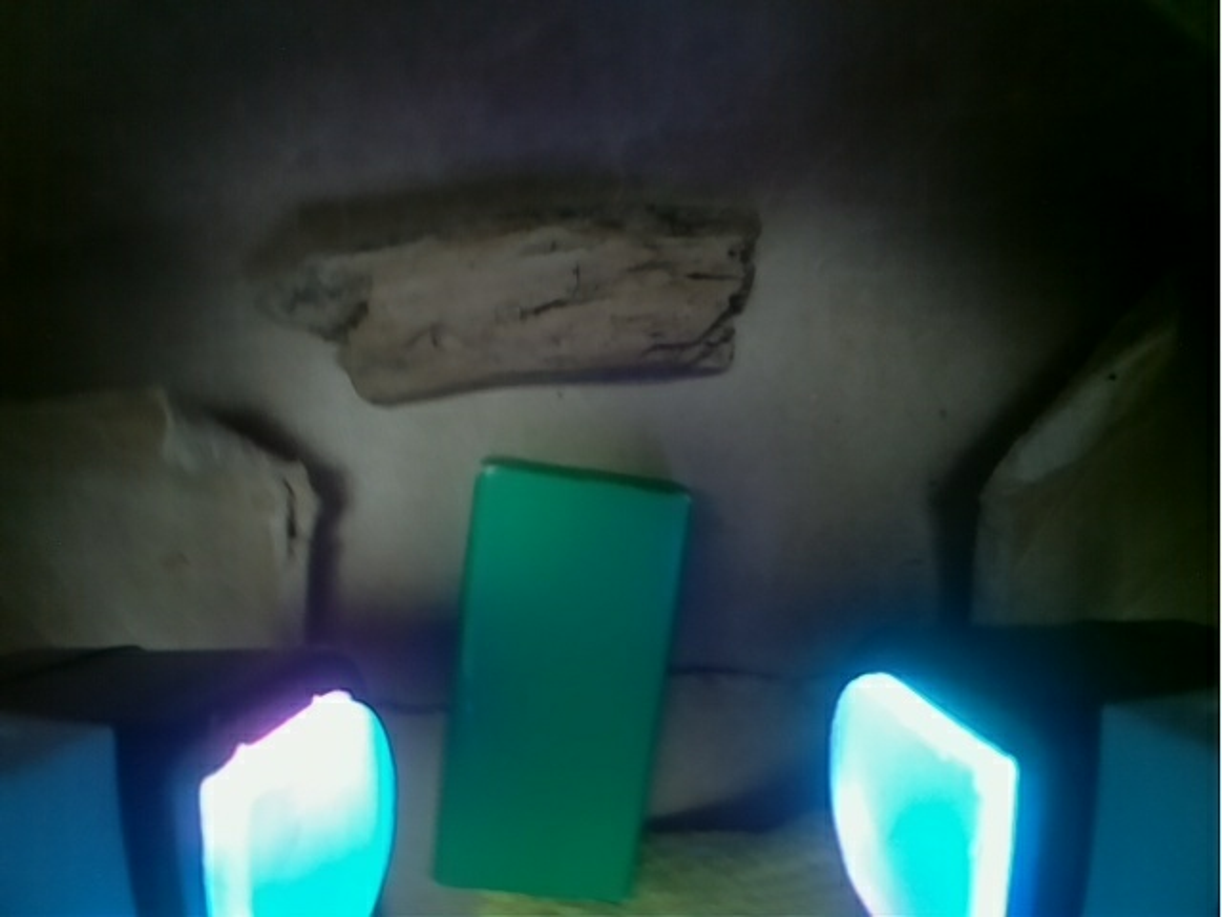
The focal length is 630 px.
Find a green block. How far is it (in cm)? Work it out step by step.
Position in the image: (575, 553)
Opposite edges: (459, 670), (659, 697)
Span in pixels = sqrt((659 - 459)^2 + (697 - 670)^2) = 202 px
True span: about 2.7 cm
Depth = focal length * true span / span in pixels = 630 * 2.7 / 202 = 8.4 cm
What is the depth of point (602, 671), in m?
0.084
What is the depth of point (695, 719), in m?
0.100
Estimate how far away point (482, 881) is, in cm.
8.8
